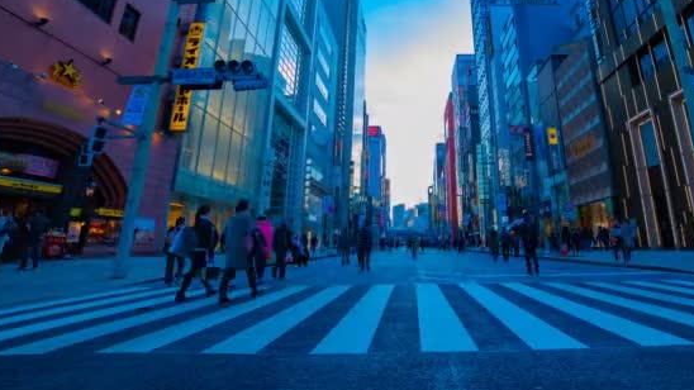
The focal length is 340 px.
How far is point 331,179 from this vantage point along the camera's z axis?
63.2m

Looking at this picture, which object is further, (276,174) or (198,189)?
(276,174)

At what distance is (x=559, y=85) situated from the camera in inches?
1490

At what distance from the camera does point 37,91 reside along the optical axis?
45.4 feet

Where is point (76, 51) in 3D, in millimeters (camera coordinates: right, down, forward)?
(-11774, -6259, 15218)

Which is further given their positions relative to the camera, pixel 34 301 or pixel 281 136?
pixel 281 136

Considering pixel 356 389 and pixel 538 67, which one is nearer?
pixel 356 389

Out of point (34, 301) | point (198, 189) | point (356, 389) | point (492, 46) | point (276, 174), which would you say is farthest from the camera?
point (492, 46)

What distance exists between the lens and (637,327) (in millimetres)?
3730

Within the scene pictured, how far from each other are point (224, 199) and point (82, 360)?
2388cm

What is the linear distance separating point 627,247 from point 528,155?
30.5m

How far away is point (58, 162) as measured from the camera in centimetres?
1603

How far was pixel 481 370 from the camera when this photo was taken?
260cm

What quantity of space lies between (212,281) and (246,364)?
8122 millimetres

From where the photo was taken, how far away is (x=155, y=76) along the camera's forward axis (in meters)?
10.5

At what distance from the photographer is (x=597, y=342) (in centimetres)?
323

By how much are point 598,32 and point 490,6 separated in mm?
41408

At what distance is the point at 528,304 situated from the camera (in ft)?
17.7

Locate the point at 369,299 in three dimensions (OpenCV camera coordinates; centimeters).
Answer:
(42, 194, 623)

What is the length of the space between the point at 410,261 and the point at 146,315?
18058 mm

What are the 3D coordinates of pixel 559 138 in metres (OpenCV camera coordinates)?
(24.12, -6.39, 37.79)

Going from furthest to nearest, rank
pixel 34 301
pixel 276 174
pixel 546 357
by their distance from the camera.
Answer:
1. pixel 276 174
2. pixel 34 301
3. pixel 546 357

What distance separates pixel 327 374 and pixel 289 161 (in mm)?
40695
